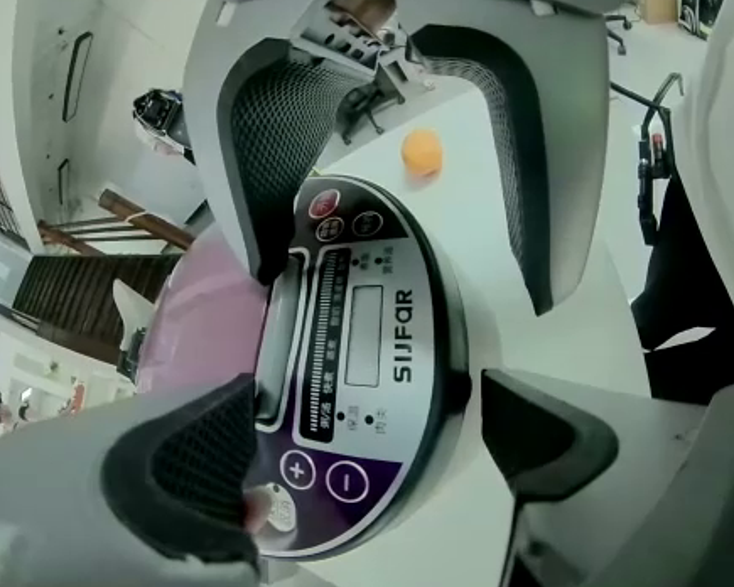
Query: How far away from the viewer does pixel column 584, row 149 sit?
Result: 54 mm
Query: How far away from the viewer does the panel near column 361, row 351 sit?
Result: 98 mm
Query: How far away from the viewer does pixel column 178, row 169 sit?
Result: 2830 mm
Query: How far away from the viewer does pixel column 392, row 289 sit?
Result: 103 mm
